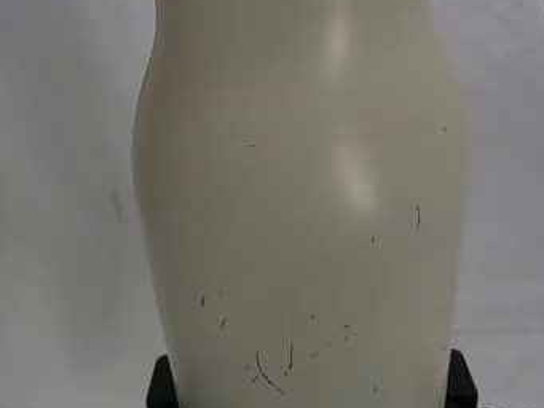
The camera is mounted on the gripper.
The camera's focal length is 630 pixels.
Q1. how far away is pixel (195, 341) from the camera in this shot
Don't use digits.
A1. thirteen centimetres

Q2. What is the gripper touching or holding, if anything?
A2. Possibly a smooth cream-coloured object; contact isn't clear

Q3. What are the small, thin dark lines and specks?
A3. Scratches or scuff marks

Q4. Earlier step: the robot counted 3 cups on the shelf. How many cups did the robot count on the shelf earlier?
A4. 3 cups

Q5. What distance separates the spot near (297, 257) from the camera? Don't use digits.
A5. eleven centimetres

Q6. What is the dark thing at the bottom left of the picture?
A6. Probably a black gripper finger tip

